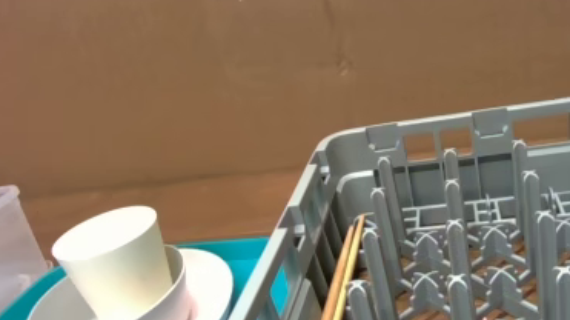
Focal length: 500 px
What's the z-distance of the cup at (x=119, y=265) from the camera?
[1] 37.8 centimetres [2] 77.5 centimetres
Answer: [1] 37.8 centimetres
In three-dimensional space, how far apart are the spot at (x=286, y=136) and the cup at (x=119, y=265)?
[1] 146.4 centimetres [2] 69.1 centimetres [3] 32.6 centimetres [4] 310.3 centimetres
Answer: [3] 32.6 centimetres
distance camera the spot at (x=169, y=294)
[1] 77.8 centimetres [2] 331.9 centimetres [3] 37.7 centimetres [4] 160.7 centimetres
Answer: [3] 37.7 centimetres
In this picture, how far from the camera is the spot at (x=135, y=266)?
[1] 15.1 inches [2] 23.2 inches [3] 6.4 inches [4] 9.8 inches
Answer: [1] 15.1 inches
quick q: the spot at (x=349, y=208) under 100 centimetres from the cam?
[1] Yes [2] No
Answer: [1] Yes
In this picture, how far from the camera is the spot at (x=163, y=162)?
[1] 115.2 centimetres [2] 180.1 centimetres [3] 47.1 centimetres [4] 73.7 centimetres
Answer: [4] 73.7 centimetres
